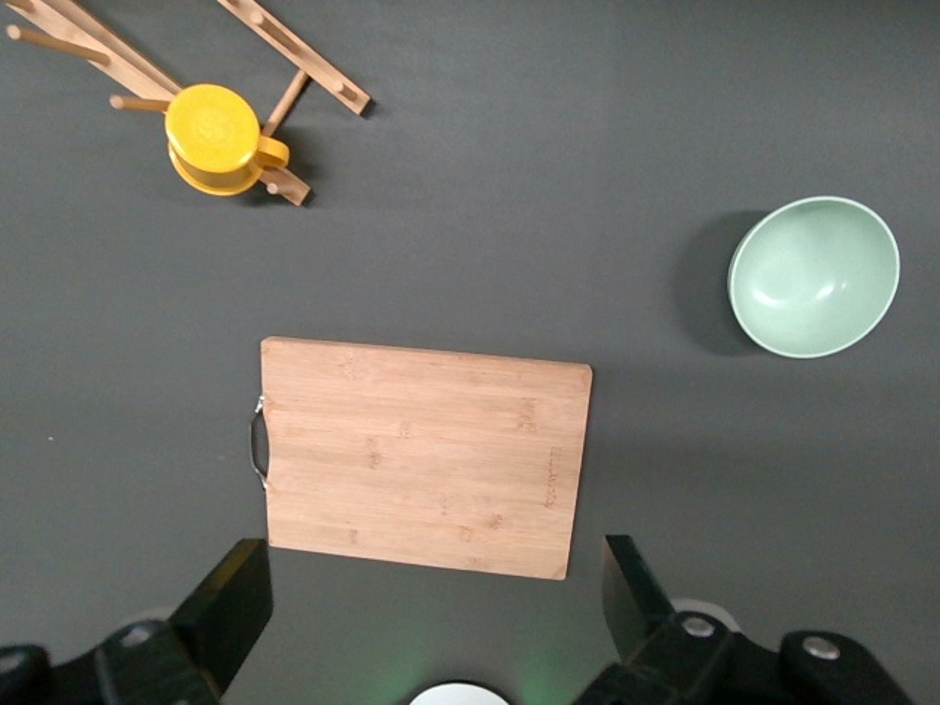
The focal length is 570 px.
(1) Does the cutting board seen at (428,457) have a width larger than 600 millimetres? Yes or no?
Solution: no
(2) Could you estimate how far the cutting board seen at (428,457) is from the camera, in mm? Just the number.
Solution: 586
